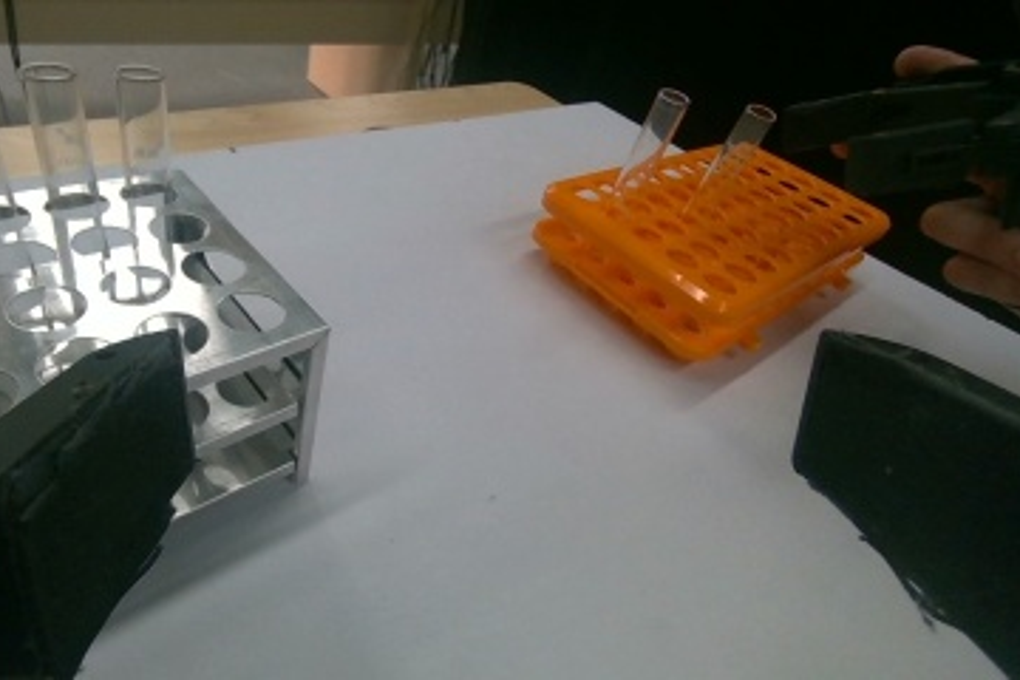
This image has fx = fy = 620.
<question>After a horizontal flip (left swapped with right), which half of the image would the part of the orange plastic rack seen at <701, 253> be in, left or right?
A) right
B) left</question>
<answer>B</answer>
<question>Suppose the lens faces north horizontally: is the orange plastic rack seen at <701, 253> more to the east or west of the image centre?
A) east
B) west</question>
<answer>A</answer>
